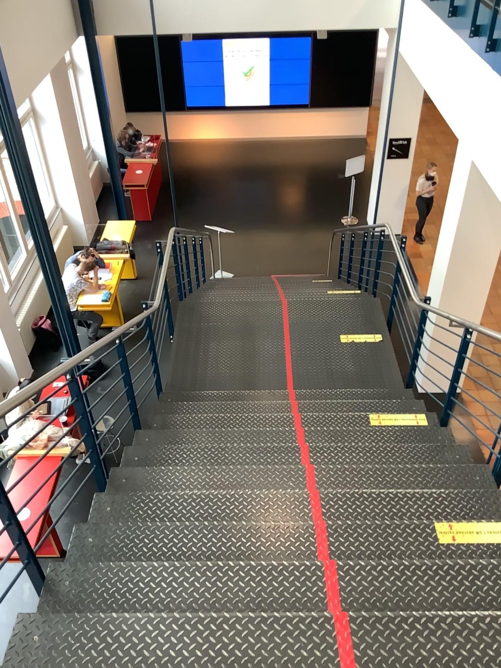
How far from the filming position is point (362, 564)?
2.43 m

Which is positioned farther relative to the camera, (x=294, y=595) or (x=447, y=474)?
(x=447, y=474)

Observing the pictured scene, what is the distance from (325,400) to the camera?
4.63 meters

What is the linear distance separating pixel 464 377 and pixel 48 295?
2679 millimetres

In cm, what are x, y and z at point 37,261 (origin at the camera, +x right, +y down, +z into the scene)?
(-100, -34, 279)

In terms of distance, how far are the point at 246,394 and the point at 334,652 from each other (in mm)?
2919

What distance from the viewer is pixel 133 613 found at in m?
2.17

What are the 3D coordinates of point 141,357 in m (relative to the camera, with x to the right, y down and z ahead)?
(-0.80, 0.18, 4.41)

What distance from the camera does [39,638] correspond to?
6.81 ft

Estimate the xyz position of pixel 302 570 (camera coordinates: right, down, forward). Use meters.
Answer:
(0.21, 0.94, 2.42)

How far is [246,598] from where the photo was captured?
224 cm

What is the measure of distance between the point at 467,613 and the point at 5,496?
5.51 feet

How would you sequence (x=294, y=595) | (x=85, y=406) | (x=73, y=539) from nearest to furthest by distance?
(x=294, y=595) < (x=73, y=539) < (x=85, y=406)

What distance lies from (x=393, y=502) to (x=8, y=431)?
73.5 inches

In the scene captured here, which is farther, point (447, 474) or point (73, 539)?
point (447, 474)

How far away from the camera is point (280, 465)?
136 inches

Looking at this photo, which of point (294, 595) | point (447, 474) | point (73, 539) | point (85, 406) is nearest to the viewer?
point (294, 595)

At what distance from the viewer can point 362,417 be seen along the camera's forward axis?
14.1 ft

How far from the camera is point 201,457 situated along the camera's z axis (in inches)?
142

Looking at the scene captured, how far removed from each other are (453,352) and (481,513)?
139 cm

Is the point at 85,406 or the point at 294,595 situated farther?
the point at 85,406

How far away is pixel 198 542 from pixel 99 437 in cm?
100

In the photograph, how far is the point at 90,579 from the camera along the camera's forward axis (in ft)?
7.83
